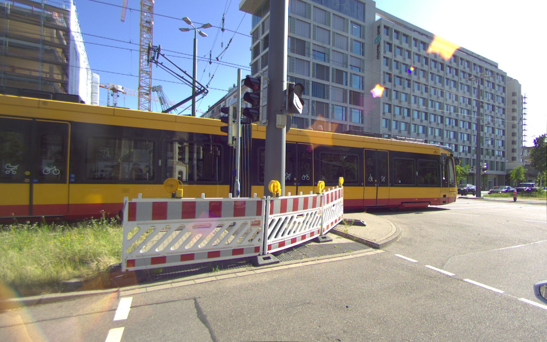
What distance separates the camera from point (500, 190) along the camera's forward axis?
101 ft

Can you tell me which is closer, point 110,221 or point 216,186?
point 110,221

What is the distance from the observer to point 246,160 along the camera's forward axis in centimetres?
981

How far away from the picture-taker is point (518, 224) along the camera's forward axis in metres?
9.19

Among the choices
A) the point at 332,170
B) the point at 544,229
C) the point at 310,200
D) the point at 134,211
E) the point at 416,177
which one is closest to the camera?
the point at 134,211

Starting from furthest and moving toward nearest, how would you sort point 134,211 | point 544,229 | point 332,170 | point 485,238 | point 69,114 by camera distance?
1. point 332,170
2. point 544,229
3. point 69,114
4. point 485,238
5. point 134,211

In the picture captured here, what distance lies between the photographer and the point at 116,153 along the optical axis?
8071 mm

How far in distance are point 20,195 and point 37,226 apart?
125 centimetres

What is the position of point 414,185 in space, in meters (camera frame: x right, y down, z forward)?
(6.73, 0.58, 13.60)

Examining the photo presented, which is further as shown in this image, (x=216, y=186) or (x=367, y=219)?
(x=216, y=186)

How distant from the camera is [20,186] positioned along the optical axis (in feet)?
22.8

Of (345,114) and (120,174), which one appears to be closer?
(120,174)

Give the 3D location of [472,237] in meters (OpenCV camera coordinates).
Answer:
(4.96, 1.56, 7.06)

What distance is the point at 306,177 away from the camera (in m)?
10.9

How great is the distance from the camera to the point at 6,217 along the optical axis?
22.8 feet

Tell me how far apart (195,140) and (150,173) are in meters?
1.72

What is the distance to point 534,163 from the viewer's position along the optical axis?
121 ft

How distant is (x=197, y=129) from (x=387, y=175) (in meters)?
8.68

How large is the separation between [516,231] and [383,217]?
140 inches

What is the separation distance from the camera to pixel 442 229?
26.1ft

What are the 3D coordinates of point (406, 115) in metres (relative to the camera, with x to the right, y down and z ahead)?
(26.13, -10.99, 56.14)

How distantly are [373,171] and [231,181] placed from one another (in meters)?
6.56

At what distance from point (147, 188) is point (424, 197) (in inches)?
499
